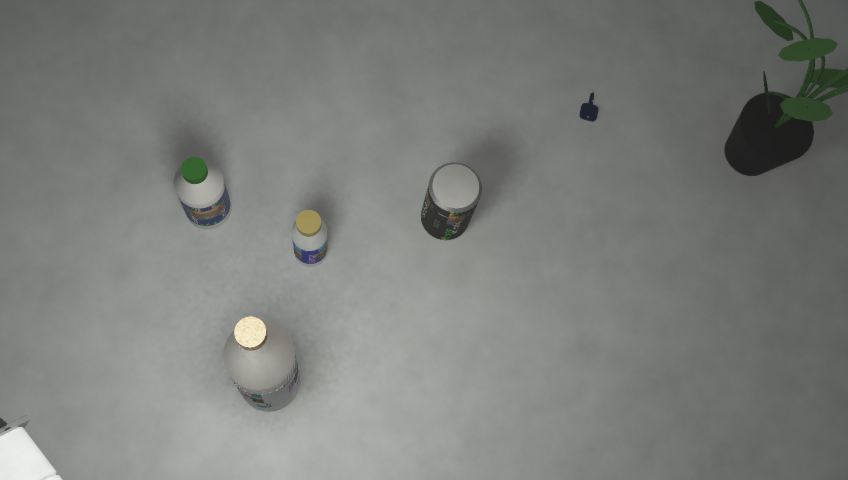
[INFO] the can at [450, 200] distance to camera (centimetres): 116.3
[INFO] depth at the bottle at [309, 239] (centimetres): 115.3
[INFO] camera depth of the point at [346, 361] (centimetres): 121.5
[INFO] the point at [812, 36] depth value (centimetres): 111.6
